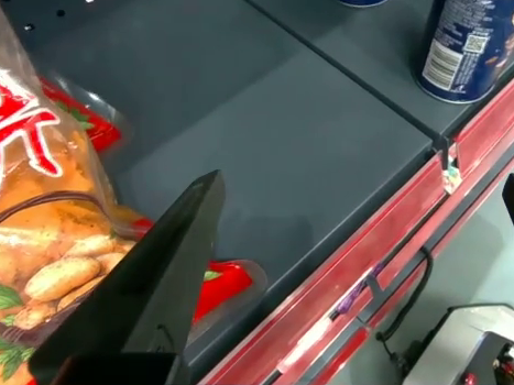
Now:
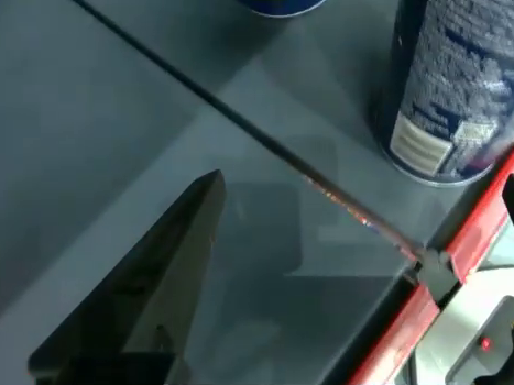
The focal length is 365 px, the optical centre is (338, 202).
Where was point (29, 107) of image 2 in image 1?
[190, 36]
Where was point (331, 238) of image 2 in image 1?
[381, 123]
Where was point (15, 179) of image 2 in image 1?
[179, 72]
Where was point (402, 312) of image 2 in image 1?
[424, 167]
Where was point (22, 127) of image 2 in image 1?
[185, 45]
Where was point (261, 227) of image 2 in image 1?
[336, 113]
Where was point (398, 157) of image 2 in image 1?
[428, 81]
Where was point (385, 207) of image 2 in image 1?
[417, 111]
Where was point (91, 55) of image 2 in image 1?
[232, 14]
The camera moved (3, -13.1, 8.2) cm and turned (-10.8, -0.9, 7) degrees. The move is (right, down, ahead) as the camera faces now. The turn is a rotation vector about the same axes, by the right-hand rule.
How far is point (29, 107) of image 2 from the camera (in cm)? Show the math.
Same point in image 1: (190, 36)
Lens distortion: small
Without the rotation = (190, 36) rotated by (10.8, 0.9, -7) degrees = (156, -32)
Shift in y = -32 - 107 = -139 px
Pixels from centre = -32 - 202 = -234 px
Depth = (focal length * move down - pixels from centre * move ahead) / shift = (365 * (-13.1) - (-234) * 8.2) / (-139) = (-4781.5 - (-1918.8)) / (-139) = -2862.7 / (-139) = 20.6 cm
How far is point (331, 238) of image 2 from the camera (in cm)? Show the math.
Same point in image 1: (381, 123)
Lens distortion: small
Without the rotation = (381, 123) rotated by (10.8, 0.9, -7) degrees = (375, 41)
Shift in y = 41 - 238 = -197 px
Pixels from centre = 41 - 202 = -161 px
Depth = (focal length * move down - pixels from centre * move ahead) / shift = (365 * (-13.1) - (-161) * 8.2) / (-197) = (-4781.5 - (-1320.2)) / (-197) = -3461.3 / (-197) = 17.6 cm
